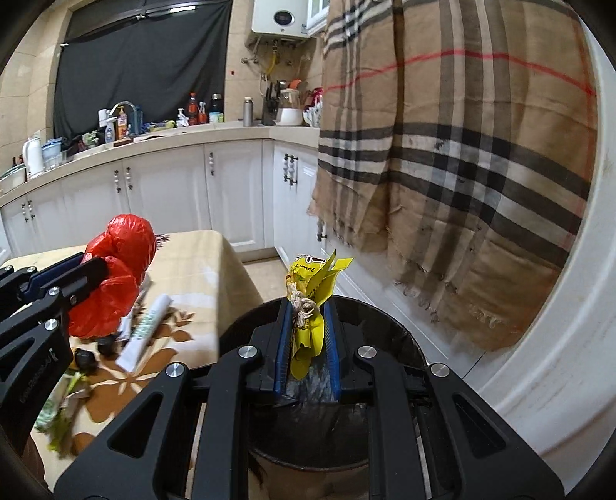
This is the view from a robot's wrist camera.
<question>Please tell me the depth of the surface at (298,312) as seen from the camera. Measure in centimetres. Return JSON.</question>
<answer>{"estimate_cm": 12.1}</answer>
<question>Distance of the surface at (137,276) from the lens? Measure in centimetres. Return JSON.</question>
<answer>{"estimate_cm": 12.8}</answer>
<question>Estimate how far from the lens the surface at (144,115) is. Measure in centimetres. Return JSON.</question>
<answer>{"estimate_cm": 117.2}</answer>
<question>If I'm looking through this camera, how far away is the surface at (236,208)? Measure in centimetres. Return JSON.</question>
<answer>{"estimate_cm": 121.8}</answer>
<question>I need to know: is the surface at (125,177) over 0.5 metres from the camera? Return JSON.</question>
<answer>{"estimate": true}</answer>
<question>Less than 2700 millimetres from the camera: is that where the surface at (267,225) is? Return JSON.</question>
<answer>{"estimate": true}</answer>
